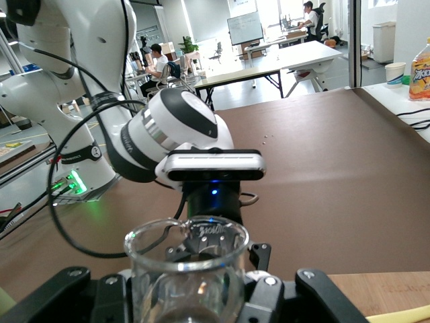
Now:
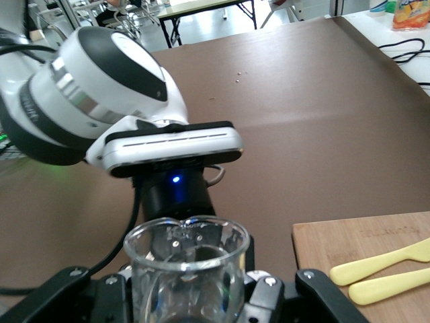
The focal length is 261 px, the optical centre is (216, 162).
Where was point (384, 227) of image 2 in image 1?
[407, 284]
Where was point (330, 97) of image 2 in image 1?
[351, 159]
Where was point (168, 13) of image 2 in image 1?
[204, 84]
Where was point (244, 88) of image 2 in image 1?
[270, 149]
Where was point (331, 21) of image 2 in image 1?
[351, 91]
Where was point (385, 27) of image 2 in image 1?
[403, 98]
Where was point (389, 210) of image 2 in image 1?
[412, 268]
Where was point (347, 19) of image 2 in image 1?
[366, 90]
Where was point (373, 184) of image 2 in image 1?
[395, 242]
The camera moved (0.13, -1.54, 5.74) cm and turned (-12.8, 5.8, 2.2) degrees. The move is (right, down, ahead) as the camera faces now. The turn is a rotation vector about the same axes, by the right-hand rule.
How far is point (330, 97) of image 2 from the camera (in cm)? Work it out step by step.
Match in image 1: (351, 159)
Lens distortion: small
Without the rotation = (351, 159) rotated by (12.8, -5.8, -2.2) degrees = (321, 96)
Disparity in x = 321 − 330 = -9 px, too small to triangulate
Depth ≈ 63.3 cm
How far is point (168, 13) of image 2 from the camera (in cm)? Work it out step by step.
Match in image 1: (204, 84)
Lens distortion: small
Without the rotation = (204, 84) rotated by (12.8, -5.8, -2.2) degrees = (170, 14)
Disparity in x = 170 − 168 = 2 px, too small to triangulate
Depth ≈ 210.8 cm
